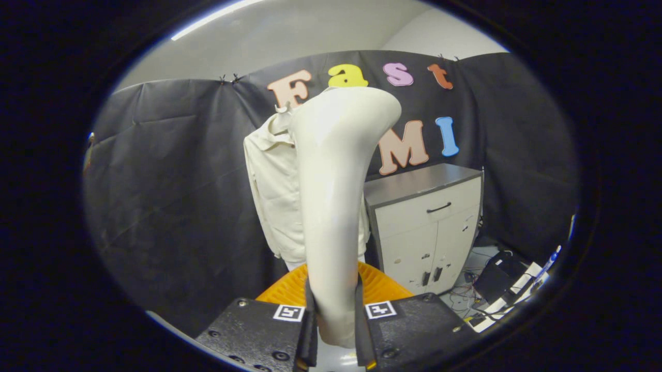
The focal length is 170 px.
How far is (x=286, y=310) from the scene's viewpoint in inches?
2.24

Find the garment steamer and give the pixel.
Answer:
(333,206)

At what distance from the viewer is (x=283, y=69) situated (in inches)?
29.91
